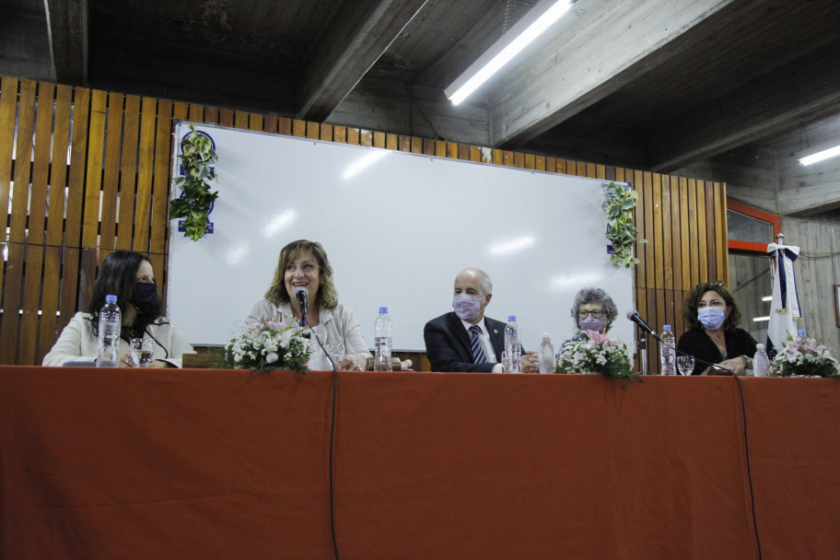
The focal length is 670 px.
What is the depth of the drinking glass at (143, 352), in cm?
216.6
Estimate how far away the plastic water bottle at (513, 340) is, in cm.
303.6
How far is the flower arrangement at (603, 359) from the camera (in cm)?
240.2
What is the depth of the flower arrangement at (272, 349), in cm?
192.3
